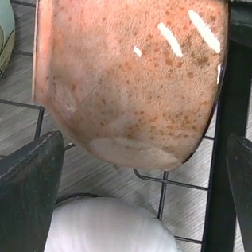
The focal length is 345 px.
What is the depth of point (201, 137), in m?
0.13
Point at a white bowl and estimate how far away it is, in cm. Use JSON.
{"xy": [111, 246], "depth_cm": 17.9}
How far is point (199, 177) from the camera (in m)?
0.26
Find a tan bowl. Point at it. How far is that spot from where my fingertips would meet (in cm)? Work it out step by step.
Where the fingertips would meet: at (143, 142), depth ≈ 14.9 cm
Tan bowl: at (131, 67), depth ≈ 11.8 cm
Ahead = object depth - fingertip depth = 11.8 - 14.9 = -3.1 cm
Right of the fingertips ≈ -0.3 cm
Down from the fingertips ≈ -3.0 cm
Straight-line distance = sqrt(ahead^2 + right^2 + down^2) = sqrt((-3.1)^2 + (-0.3)^2 + (-3.0)^2) = 4.3 cm
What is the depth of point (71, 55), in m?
0.12
